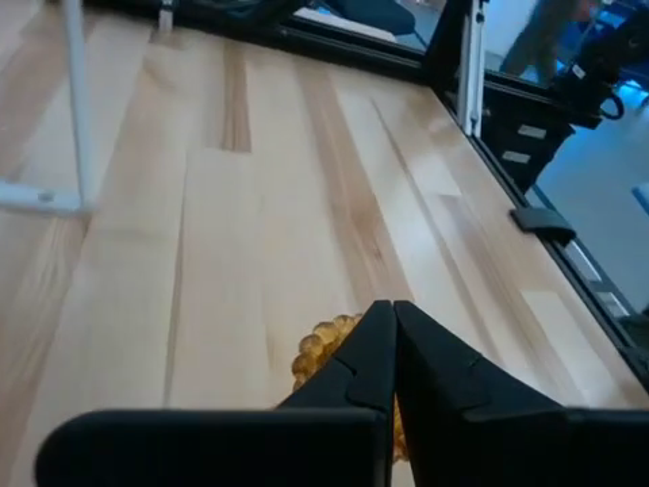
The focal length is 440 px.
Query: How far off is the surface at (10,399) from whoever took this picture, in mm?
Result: 174 mm
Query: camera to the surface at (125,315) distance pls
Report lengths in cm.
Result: 21.3 cm
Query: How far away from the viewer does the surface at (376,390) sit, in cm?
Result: 6.3 cm
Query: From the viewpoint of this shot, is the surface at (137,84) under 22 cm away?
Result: Nope
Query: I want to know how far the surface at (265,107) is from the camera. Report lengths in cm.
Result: 40.3 cm
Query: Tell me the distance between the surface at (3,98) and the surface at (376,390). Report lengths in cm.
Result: 35.1 cm
